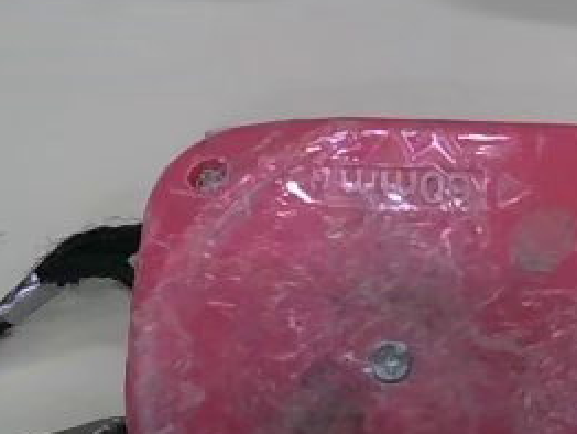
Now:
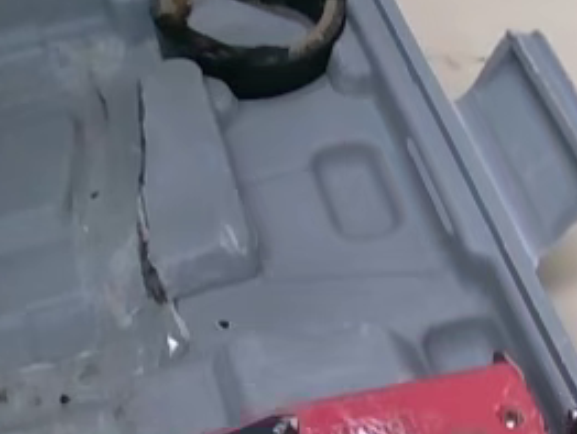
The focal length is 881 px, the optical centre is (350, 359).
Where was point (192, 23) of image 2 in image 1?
out of view
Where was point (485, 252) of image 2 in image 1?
out of view
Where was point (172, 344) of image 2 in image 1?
out of view
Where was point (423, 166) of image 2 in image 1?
out of view
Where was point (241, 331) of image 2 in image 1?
out of view
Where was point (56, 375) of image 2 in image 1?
out of view
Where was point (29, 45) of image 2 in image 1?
out of view
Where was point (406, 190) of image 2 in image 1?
out of view
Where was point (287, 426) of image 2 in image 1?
on the gripper
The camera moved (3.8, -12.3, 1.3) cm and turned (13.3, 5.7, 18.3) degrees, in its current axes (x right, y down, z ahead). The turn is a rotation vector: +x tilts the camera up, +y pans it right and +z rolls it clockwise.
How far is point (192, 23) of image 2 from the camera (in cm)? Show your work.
Same point in image 1: out of view, so can't triangulate
Depth by eye ~ 20.6 cm
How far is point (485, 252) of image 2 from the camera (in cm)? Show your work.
Same point in image 1: out of view, so can't triangulate
Depth by eye ~ 17.0 cm
